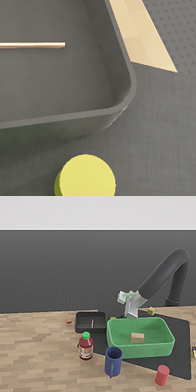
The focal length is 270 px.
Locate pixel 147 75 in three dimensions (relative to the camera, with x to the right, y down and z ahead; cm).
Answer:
(3.9, -1.8, 23.4)

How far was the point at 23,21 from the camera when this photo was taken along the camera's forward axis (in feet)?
0.72

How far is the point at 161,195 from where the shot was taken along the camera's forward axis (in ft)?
0.62

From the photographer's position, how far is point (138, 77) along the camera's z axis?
0.23m

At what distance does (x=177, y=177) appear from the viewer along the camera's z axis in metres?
0.20

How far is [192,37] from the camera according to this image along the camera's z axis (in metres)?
1.37

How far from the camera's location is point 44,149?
180 millimetres

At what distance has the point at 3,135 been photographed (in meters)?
0.15

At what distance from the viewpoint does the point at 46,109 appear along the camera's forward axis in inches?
7.51

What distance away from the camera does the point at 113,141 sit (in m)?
0.20
